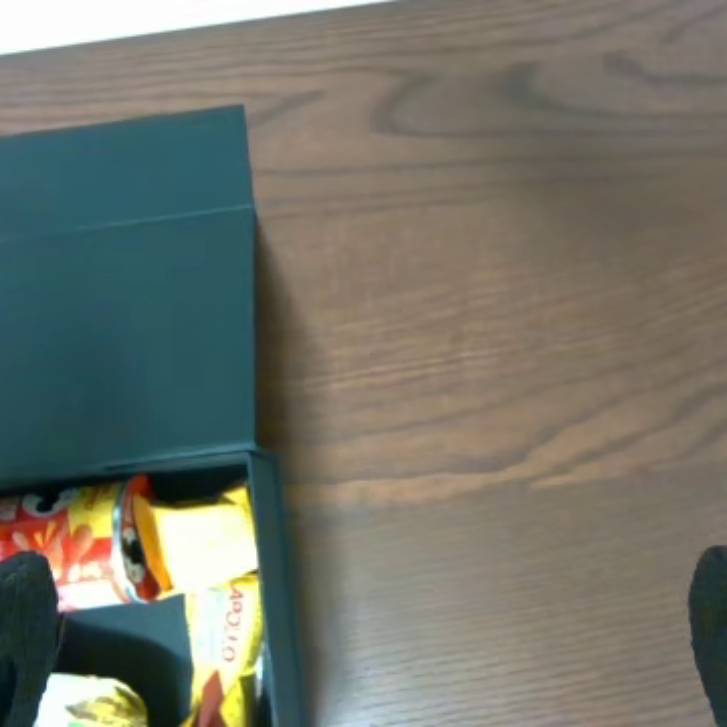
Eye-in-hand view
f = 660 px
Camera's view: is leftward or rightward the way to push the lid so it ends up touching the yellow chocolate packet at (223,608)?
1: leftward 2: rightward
2
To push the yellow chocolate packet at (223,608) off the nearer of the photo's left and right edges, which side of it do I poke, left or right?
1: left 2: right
2
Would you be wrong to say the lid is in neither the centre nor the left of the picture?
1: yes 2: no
1
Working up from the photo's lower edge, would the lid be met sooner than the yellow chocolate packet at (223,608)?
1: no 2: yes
1
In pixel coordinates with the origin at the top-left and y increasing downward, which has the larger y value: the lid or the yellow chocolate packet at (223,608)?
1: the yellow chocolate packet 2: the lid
1
